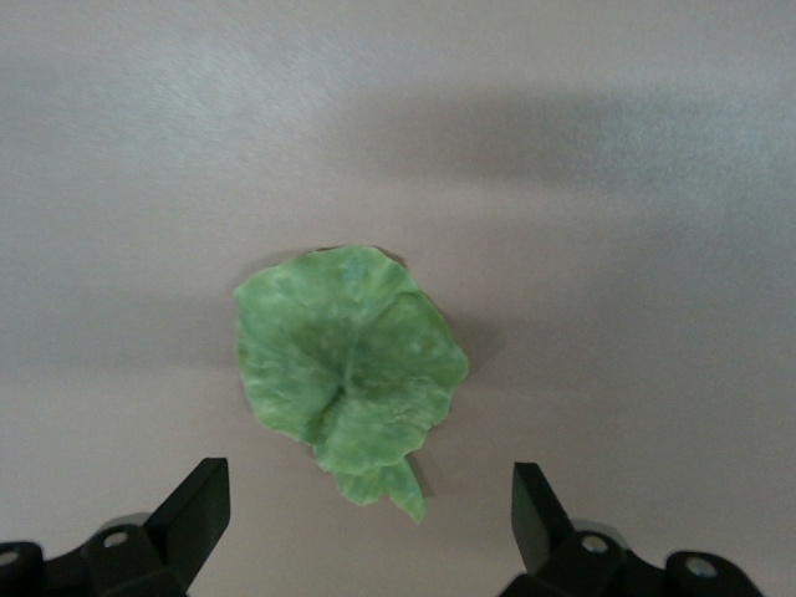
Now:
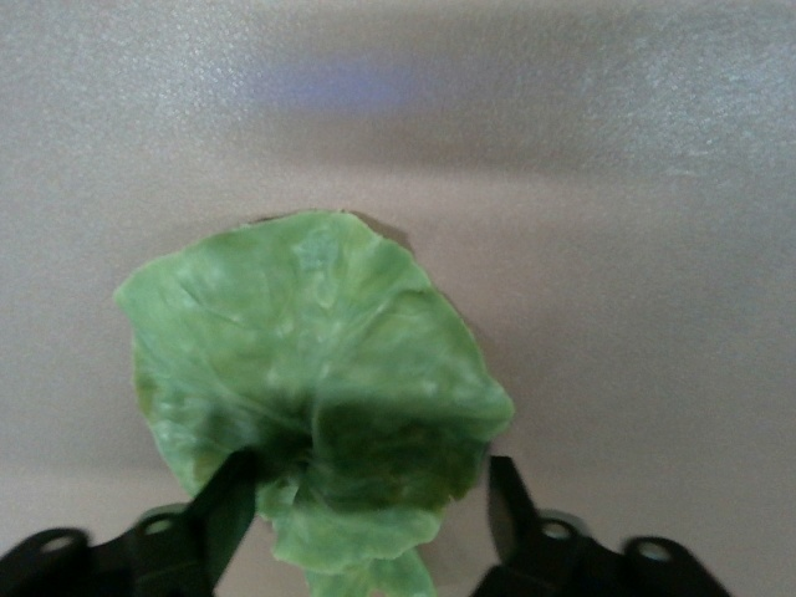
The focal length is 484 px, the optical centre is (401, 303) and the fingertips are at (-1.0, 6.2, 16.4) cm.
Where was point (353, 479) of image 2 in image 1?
[370, 409]
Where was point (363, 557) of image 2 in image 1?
[376, 465]
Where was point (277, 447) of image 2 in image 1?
[324, 387]
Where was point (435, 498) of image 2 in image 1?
[421, 421]
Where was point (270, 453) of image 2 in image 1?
[318, 393]
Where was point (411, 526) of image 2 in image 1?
[406, 439]
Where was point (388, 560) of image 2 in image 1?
[391, 467]
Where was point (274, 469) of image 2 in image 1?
[319, 405]
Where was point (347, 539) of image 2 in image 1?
[366, 451]
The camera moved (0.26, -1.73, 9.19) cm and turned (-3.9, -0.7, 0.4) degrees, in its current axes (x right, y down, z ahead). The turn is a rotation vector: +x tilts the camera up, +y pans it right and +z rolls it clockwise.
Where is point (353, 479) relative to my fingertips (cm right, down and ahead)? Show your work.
Same point in image 1: (370, 409)
Lens distortion: small
Corrected for the turn = (370, 409) rotated by (3.9, 0.7, -0.4) degrees = (377, 375)
Parallax in y = 375 - 479 = -104 px
Pixels from centre = 375 - 303 = 72 px
Depth = (focal length · move down - pixels from centre · move ahead) / parallax = (484 · (-1.73) - 72 · 9.19) / (-104) = (-837.32 - 661.68) / (-104) = -1499 / (-104) = 14.4 cm
Right of the camera = (x - centre x) · depth / focal length = (353 - 401) · 14.4 / 484 = -1.4 cm
Down from the camera = (y - centre y) · depth / focal length = (479 - 303) · 14.4 / 484 = 5.2 cm
From the fingertips = (right, down, depth) - fingertips = (-1.4, 5.2, 14.4) - (-1.0, 6.2, 16.4) = (-0.4, -1.0, -2.0) cm
If I closed now, would that point be between the fingertips? maybe
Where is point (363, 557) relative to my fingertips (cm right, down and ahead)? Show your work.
Same point in image 1: (376, 465)
Lens distortion: small
Corrected for the turn = (376, 465) rotated by (3.9, 0.7, -0.4) degrees = (383, 429)
Parallax in y = 429 - 557 = -128 px
Pixels from centre = 429 - 303 = 126 px
Depth = (focal length · move down - pixels from centre · move ahead) / parallax = (484 · (-1.73) - 126 · 9.19) / (-128) = (-837.32 - 1157.94) / (-128) = -1995.26 / (-128) = 15.6 cm
Right of the camera = (x - centre x) · depth / focal length = (363 - 401) · 15.6 / 484 = -1.2 cm
Down from the camera = (y - centre y) · depth / focal length = (557 - 303) · 15.6 / 484 = 8.2 cm
From the fingertips = (right, down, depth) - fingertips = (-1.2, 8.2, 15.6) - (-1.0, 6.2, 16.4) = (-0.2, 2.0, -0.8) cm
If I closed now, would that point be between the fingertips? no
